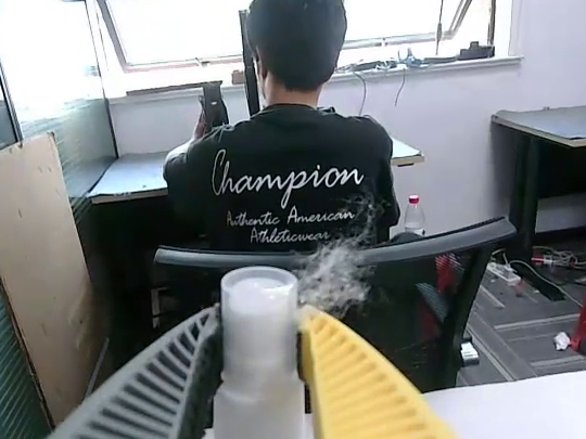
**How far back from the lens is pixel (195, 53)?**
2.2 m.

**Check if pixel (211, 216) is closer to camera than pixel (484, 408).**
No

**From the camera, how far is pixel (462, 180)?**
Looks like 2.4 m.

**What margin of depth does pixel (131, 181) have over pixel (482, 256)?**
The gap is 1.0 m.

